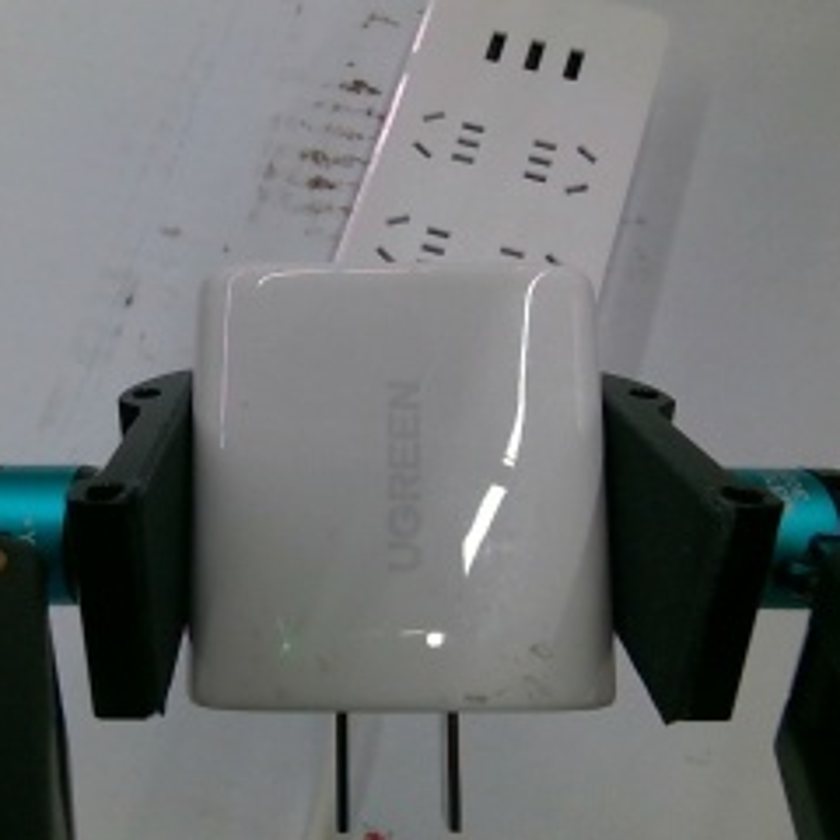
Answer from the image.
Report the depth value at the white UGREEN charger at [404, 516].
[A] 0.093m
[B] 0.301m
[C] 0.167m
[A]
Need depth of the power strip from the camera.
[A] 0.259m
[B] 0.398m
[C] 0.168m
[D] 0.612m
[A]
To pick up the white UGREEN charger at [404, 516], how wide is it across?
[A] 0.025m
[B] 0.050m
[B]
